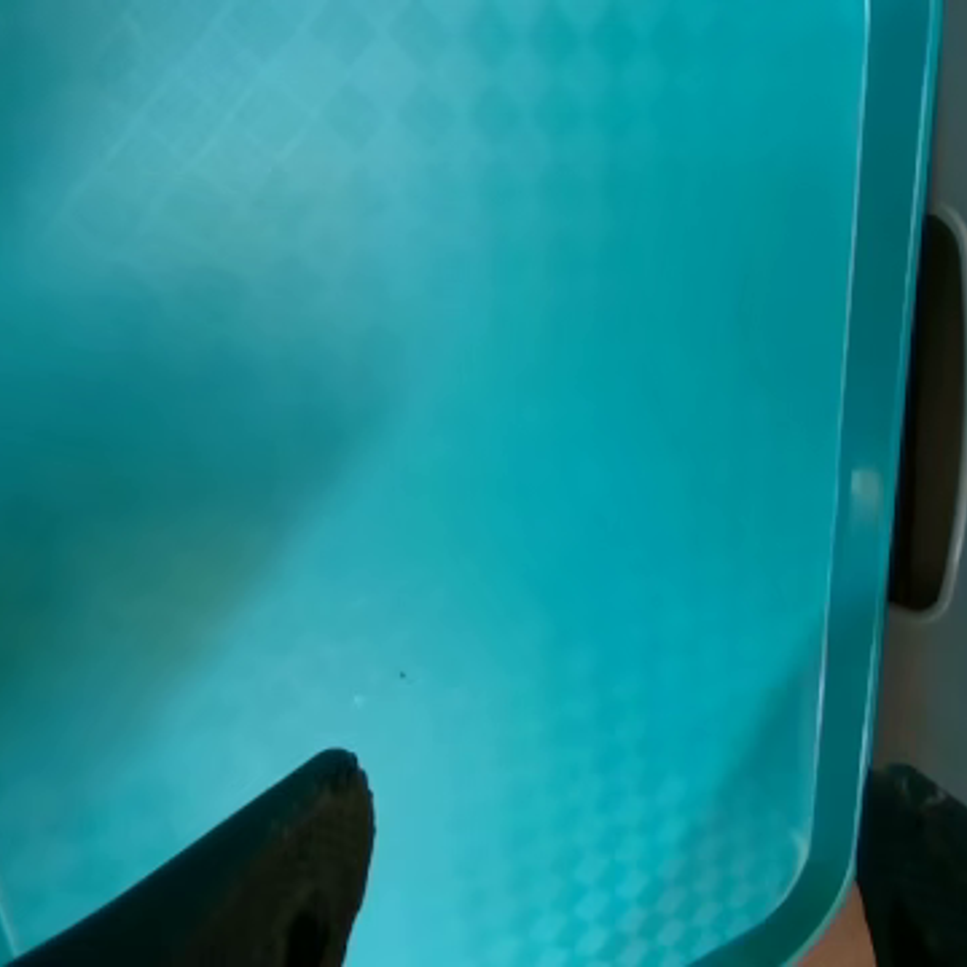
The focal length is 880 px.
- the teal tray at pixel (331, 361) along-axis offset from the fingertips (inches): 5.3
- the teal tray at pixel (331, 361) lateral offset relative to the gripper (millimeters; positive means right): -69
